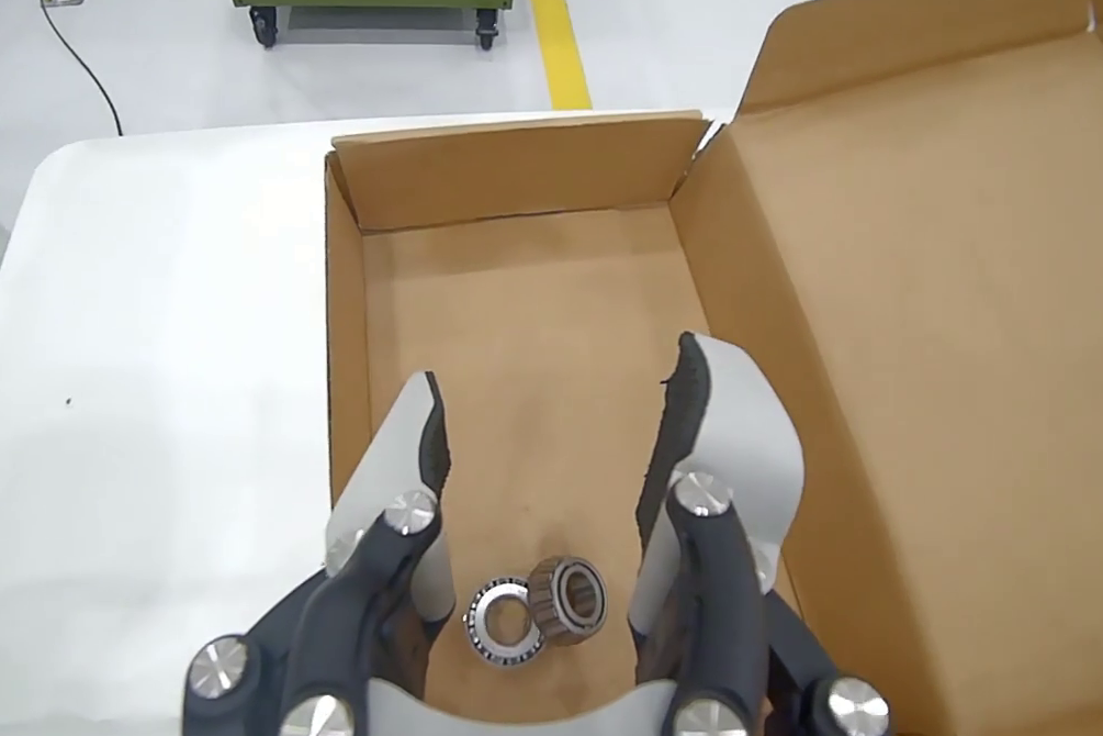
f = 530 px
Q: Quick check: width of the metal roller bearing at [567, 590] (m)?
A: 0.032m
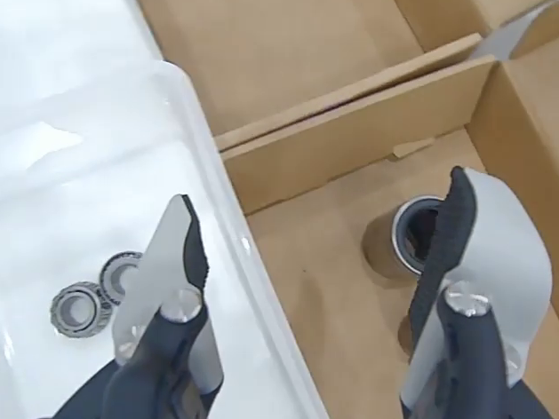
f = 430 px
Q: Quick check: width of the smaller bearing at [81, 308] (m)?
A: 0.037m
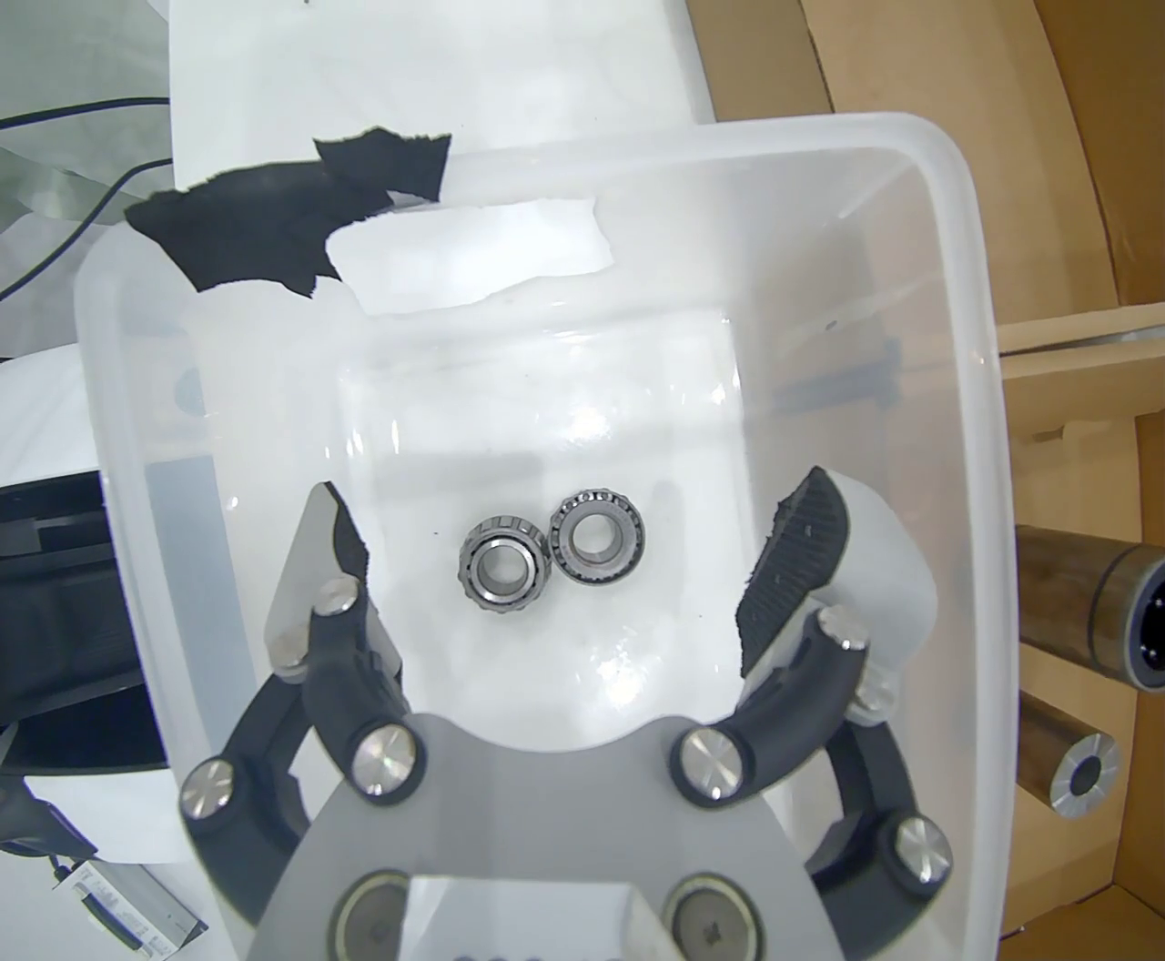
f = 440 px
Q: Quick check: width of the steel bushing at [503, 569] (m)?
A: 0.034m
